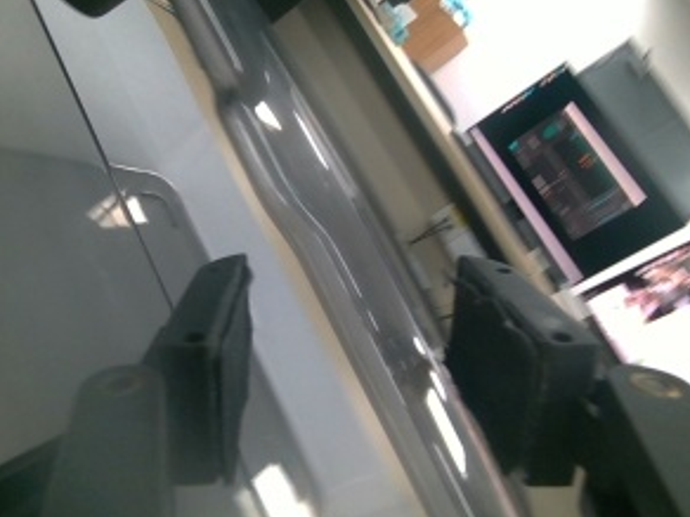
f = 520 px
real distance point (x=625, y=53) to point (x=603, y=173): 2.5 m
lens-to-point (x=603, y=173) distance: 1.6 m
more remote of point (x=625, y=53) and point (x=613, y=263): point (x=625, y=53)
